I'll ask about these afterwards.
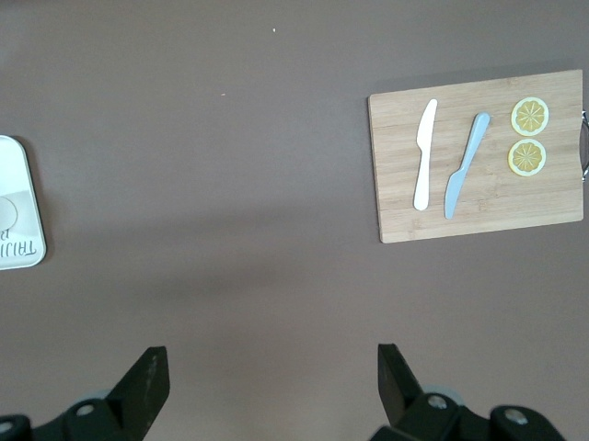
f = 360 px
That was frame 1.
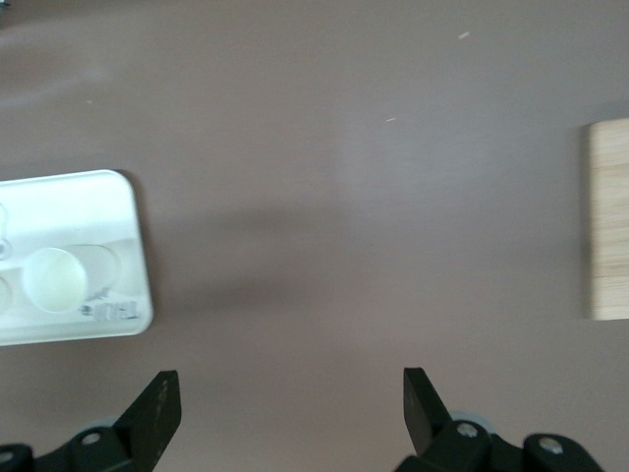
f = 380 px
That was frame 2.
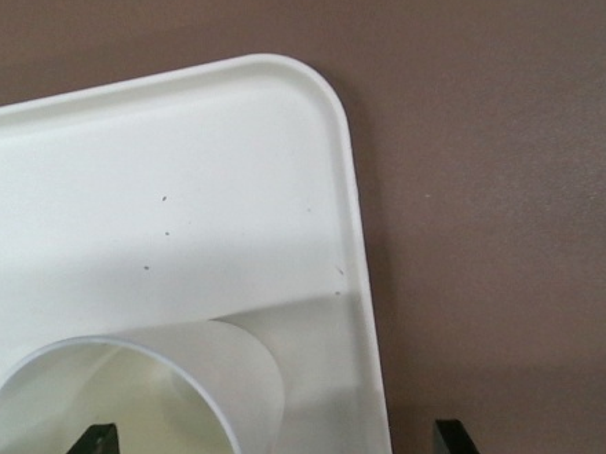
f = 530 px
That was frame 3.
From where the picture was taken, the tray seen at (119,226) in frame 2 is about 49.7 centimeters away.
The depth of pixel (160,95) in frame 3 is 21.2 centimeters.
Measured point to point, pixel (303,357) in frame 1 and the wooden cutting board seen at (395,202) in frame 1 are 31.3 centimeters apart.
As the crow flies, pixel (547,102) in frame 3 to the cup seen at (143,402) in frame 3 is 18.7 centimeters.
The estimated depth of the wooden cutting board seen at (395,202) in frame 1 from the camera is 57.1 centimeters.
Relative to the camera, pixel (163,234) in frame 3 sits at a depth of 21.5 centimeters.
